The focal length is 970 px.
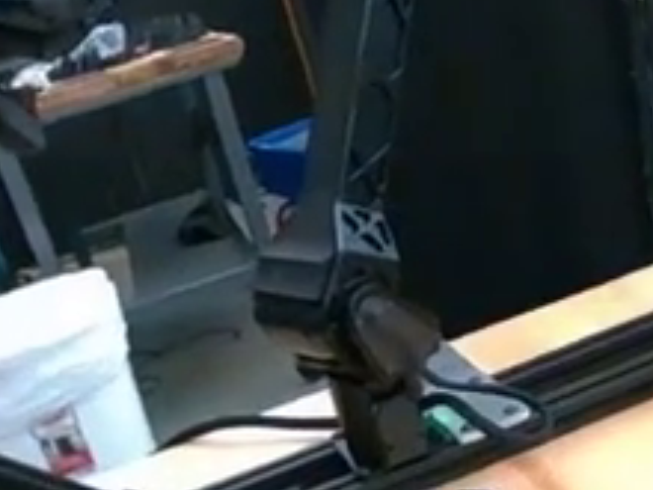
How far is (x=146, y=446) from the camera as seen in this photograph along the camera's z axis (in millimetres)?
2188

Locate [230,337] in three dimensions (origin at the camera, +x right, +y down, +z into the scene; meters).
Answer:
(-0.290, 0.282, 2.906)

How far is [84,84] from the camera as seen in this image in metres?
2.431

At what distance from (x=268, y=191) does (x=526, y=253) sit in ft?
5.316

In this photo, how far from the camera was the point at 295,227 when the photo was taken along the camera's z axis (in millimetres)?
555

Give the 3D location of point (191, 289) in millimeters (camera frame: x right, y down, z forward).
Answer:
(-411, 141, 2956)

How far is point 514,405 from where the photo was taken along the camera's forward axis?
0.593 meters

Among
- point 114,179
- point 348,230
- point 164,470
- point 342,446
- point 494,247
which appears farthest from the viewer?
point 114,179

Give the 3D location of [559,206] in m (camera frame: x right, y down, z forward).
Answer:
(0.334, -0.053, 1.390)

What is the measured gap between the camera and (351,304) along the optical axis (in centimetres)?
53.5

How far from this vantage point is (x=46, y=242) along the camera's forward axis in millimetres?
2471

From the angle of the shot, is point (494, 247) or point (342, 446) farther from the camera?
point (494, 247)

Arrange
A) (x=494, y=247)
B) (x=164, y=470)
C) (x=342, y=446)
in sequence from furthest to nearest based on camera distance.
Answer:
1. (x=494, y=247)
2. (x=164, y=470)
3. (x=342, y=446)

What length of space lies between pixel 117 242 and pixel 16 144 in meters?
2.788

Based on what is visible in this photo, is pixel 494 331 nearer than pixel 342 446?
No

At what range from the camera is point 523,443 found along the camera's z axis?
0.578 m

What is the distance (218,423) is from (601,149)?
81.3 cm

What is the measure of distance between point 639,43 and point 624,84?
0.061m

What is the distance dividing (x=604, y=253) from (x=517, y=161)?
18.3cm

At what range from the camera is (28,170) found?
266.0cm

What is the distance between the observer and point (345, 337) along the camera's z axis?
21.36 inches

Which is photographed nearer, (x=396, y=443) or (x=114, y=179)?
(x=396, y=443)

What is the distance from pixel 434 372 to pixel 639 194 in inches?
30.54
